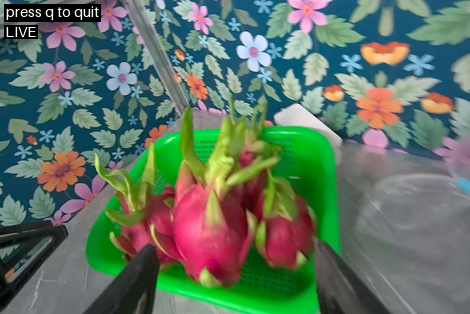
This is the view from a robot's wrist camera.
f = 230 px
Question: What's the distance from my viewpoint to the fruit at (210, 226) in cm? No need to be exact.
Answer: 23

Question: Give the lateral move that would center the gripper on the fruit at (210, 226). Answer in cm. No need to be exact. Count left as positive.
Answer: 2

